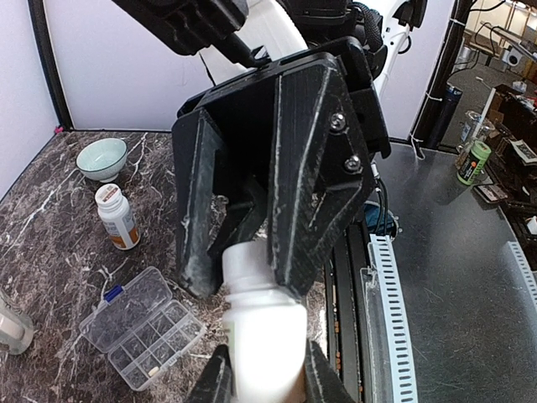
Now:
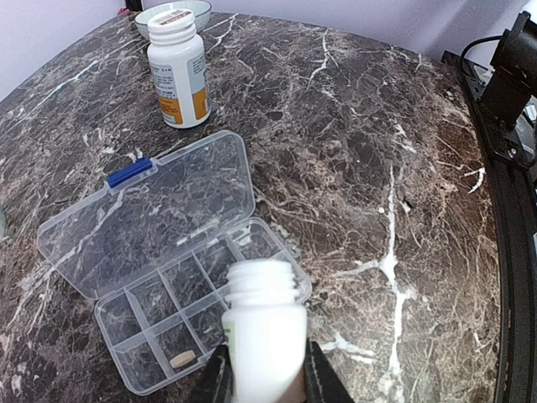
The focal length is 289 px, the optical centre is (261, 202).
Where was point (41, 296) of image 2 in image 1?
[72, 359]
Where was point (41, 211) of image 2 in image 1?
[55, 311]
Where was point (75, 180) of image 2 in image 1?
[71, 290]
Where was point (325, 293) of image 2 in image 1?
[214, 329]
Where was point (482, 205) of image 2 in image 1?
hidden
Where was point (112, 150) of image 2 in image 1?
[88, 268]
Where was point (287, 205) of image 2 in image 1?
hidden
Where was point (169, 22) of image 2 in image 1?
[107, 198]
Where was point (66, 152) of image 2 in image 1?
[58, 271]
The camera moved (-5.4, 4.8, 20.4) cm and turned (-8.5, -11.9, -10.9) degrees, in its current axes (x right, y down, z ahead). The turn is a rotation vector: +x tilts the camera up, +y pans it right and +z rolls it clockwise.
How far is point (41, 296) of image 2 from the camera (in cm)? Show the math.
Same point in image 1: (72, 359)
Lens distortion: too large to triangulate
Estimated depth ≈ 16.7 cm
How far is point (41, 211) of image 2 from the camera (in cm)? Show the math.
Same point in image 1: (55, 311)
Lens distortion: too large to triangulate
Estimated depth ≈ 21.0 cm
